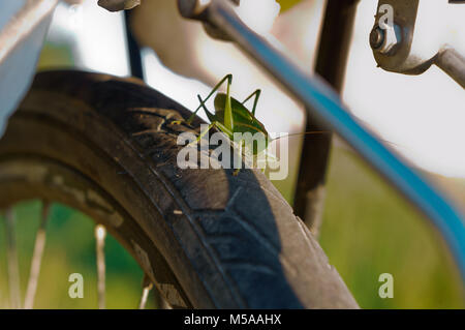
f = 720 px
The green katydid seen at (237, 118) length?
76 millimeters

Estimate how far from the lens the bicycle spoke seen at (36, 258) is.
331 millimeters

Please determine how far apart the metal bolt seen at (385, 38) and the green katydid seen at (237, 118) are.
79 millimeters

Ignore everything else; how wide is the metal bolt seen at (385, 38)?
10 millimeters

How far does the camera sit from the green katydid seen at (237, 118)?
279 millimeters

